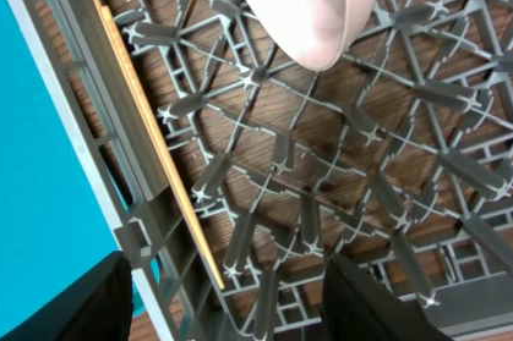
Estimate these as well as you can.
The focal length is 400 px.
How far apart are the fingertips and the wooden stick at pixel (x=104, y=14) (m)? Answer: That's about 0.250 meters.
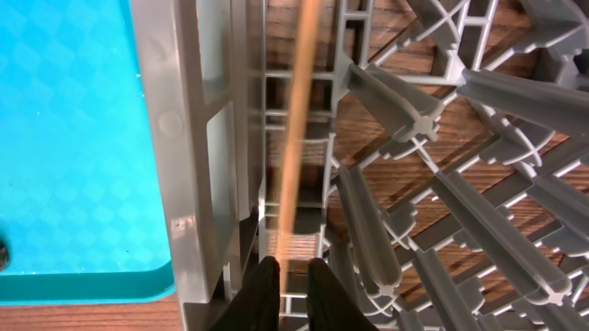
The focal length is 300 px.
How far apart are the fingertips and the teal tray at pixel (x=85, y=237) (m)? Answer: That's about 0.178 meters.
